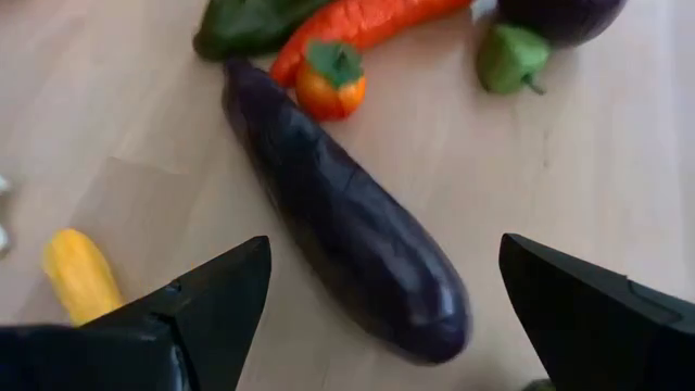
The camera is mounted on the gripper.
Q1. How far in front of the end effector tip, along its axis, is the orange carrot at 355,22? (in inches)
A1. 3.8 inches

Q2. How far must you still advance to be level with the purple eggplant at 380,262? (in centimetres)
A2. 1.2 centimetres

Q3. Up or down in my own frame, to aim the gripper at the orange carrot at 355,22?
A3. up

